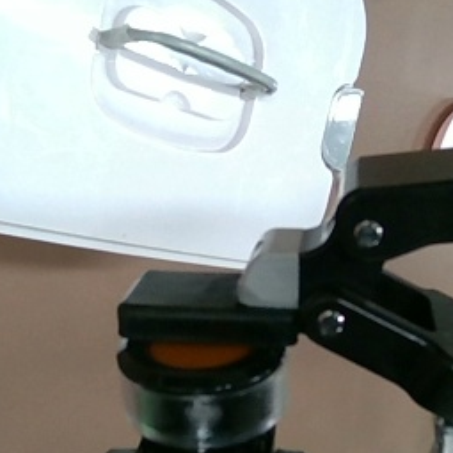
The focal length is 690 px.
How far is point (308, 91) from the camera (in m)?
0.492
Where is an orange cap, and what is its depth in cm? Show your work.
Position in the image: (199, 350)
Edge pixels: (149, 355), (243, 358)
Size in pixels = sqrt((243 - 149)^2 + (358 - 355)^2) = 94 px
Real size ≈ 1.9 cm
Depth = focal length * real size / size in pixels = 690 * 1.9 / 94 = 13.9 cm
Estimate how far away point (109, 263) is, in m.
0.591
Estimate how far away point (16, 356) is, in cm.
55.2
